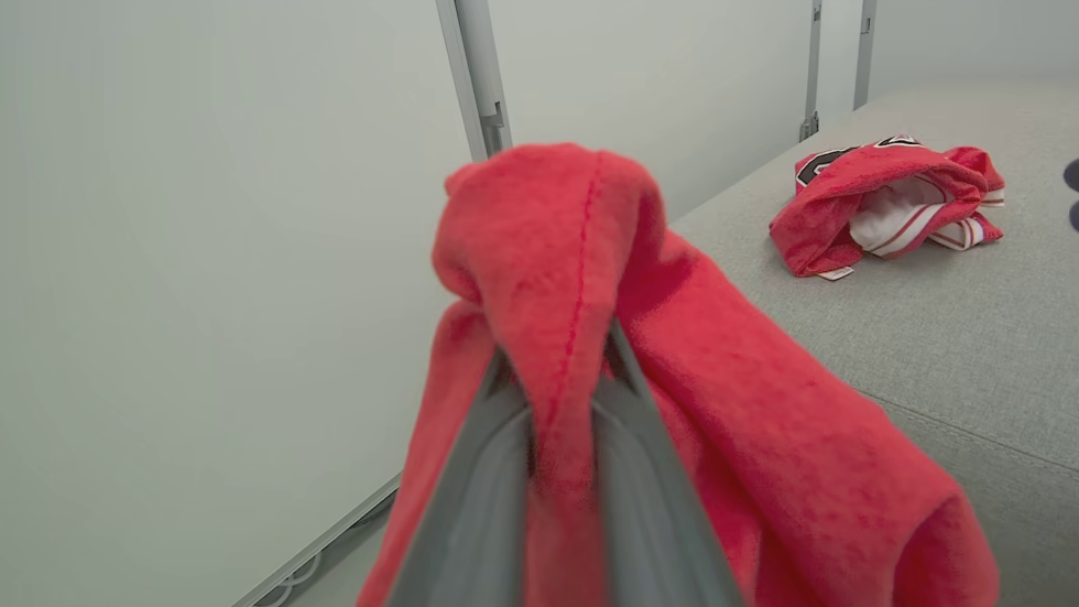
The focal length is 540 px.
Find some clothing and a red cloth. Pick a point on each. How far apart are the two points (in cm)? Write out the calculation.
Clothing: at (891, 194), depth ≈ 46.2 cm
Red cloth: at (837, 510), depth ≈ 9.7 cm
Offset in the image plane ≈ 25.4 cm
Depth offset = 46.2 - 9.7 = 36.5 cm
Straight-line distance = √(offset in the image plane² + depth offset²) = √(25.4² + 36.5²) = 44.5 cm
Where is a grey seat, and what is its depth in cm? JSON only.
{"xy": [1072, 381], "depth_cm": 34.2}
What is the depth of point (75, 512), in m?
0.468
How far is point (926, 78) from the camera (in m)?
1.280
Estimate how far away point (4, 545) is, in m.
0.433
